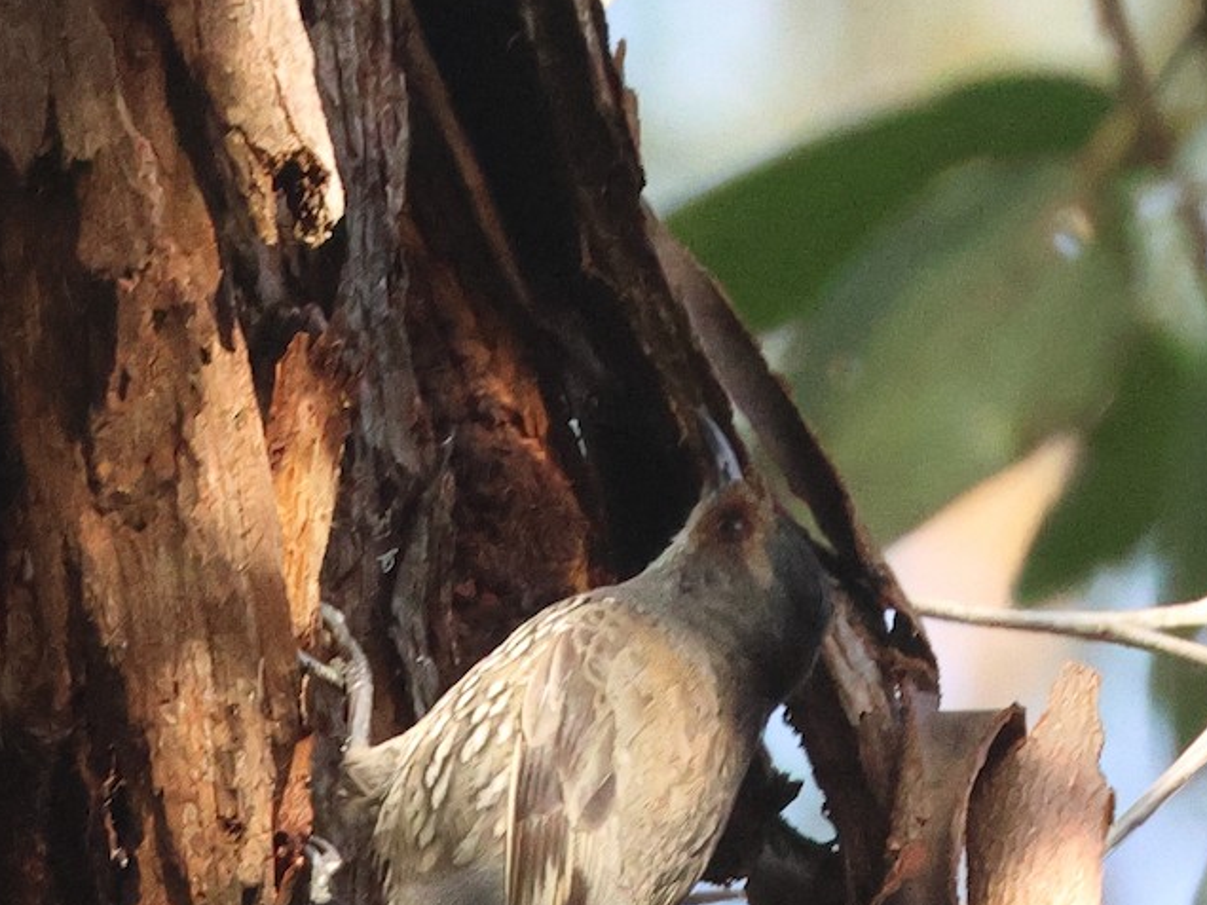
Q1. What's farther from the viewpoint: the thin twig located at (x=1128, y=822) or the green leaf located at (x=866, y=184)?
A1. the green leaf

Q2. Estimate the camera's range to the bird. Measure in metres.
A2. 0.574 m

